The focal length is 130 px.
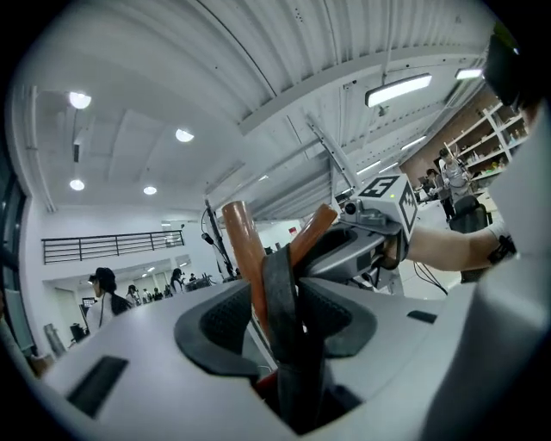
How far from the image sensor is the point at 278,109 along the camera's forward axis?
100.8cm

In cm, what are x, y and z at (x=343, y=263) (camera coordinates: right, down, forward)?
(6.3, 4.0, 10.4)

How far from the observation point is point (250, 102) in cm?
97.0

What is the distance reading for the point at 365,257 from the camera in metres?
0.10

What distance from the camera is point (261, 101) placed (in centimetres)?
99.8

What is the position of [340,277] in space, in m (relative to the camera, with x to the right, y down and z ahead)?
(0.062, 0.054, 0.105)

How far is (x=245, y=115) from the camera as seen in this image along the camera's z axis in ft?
3.63

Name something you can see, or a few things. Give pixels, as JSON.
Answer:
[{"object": "black loop strap", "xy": [288, 345]}]

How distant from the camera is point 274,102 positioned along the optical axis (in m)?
1.01

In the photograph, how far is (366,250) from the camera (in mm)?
104

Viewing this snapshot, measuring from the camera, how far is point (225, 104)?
898 millimetres
